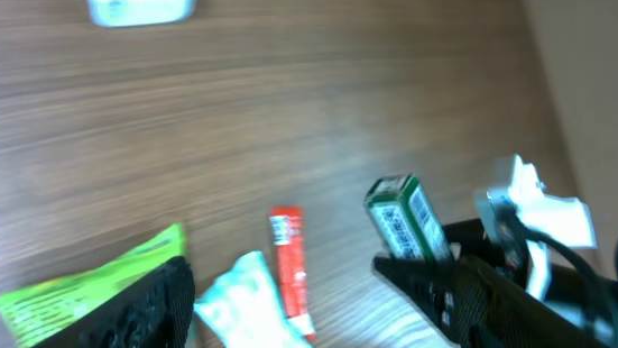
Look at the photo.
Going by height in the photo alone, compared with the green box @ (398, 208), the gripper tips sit lower.
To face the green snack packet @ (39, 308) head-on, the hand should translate 229 mm left and 171 mm down.
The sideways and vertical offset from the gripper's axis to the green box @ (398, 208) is 49 mm right and 71 mm down.
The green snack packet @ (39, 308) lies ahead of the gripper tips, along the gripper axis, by 131 mm.
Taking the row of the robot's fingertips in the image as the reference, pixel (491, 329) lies below it.
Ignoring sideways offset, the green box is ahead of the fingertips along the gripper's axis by 128 mm.
